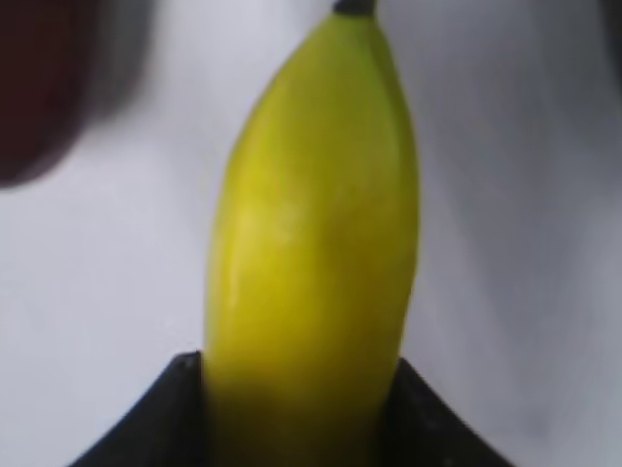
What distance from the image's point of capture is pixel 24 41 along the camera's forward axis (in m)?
0.160

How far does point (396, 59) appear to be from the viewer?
19.4 centimetres

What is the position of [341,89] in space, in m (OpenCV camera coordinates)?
(0.005, -0.022, 0.092)

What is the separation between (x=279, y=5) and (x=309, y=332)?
131 millimetres

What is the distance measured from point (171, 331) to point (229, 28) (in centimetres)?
12.1

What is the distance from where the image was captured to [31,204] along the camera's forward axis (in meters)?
0.230

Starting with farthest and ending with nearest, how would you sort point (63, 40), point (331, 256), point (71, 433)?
point (71, 433)
point (63, 40)
point (331, 256)

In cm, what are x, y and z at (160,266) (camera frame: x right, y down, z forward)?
(-5.8, 1.3, 23.5)

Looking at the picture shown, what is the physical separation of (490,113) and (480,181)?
0.075 ft

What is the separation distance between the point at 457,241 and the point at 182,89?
0.108 m

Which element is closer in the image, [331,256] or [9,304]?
[331,256]

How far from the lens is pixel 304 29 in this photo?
0.635 feet

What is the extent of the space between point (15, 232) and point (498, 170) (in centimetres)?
18.1

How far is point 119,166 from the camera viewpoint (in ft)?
0.721

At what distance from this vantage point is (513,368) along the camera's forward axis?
235 mm

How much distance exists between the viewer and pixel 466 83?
0.640 ft

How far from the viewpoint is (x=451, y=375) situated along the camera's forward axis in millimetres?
239

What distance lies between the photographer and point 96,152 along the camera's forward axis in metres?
0.218

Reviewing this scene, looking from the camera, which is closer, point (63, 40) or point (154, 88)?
point (63, 40)

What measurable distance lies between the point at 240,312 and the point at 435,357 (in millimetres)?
158

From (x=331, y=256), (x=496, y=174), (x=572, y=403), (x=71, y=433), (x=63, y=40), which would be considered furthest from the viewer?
(x=71, y=433)

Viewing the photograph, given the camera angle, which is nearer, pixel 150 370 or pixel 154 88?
pixel 154 88

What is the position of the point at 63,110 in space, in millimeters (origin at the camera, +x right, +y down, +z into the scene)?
(-75, -37, 184)
